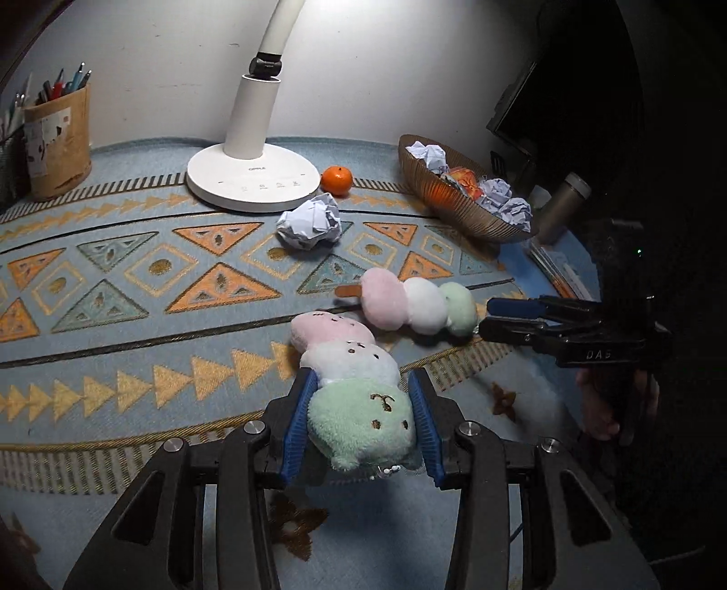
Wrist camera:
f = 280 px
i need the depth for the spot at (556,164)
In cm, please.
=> 44.8 cm
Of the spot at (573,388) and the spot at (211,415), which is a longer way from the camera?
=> the spot at (573,388)
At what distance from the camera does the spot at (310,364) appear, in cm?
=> 11.8 cm
